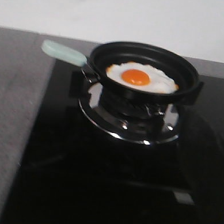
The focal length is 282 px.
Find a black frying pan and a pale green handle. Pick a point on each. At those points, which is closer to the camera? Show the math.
Black frying pan: pixel (133, 51), depth ≈ 50.8 cm
Pale green handle: pixel (64, 53), depth ≈ 37.4 cm
Comparison: 37.4 < 50.8
Closer: pale green handle
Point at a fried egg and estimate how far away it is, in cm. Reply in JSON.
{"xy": [141, 78], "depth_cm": 41.5}
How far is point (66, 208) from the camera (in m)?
0.298
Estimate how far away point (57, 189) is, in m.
0.316
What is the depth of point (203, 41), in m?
0.706
